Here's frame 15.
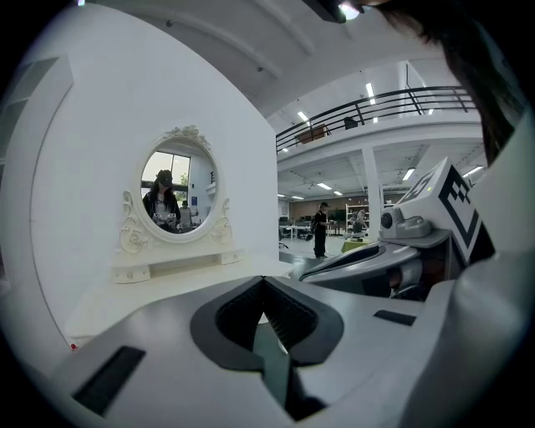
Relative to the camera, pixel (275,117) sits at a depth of 4.353 m.
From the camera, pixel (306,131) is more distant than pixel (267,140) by 1.926 m.
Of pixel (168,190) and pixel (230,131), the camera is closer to pixel (168,190).
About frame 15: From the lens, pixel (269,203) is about 1.200 m away.
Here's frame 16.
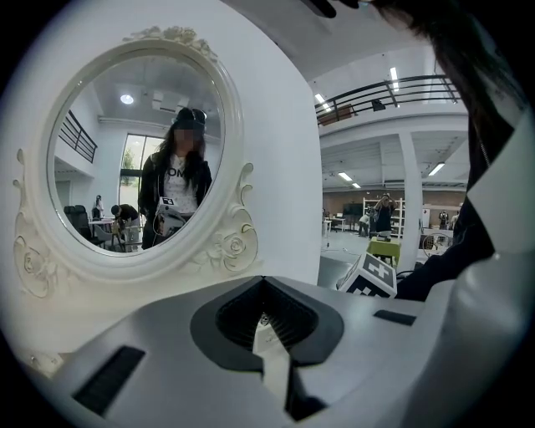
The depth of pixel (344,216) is 4.973 m.
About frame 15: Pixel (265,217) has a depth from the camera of 1.146 m.
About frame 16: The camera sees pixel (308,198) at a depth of 0.643 m.
